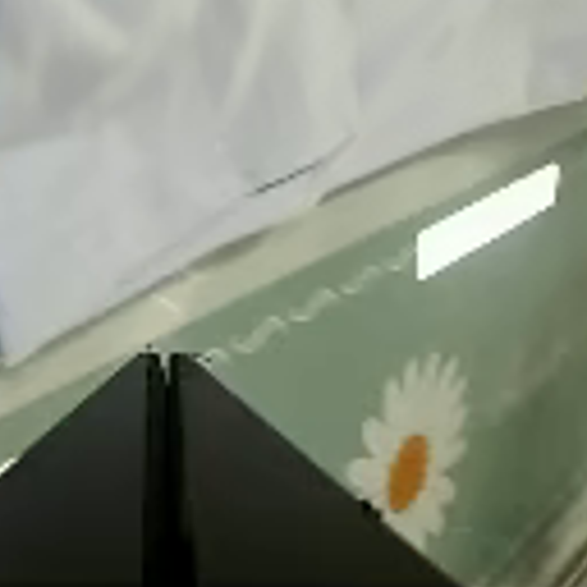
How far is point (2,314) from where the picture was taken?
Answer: About 29.9 cm
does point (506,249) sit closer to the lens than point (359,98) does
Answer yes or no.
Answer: No
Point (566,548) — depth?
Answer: About 75.6 cm
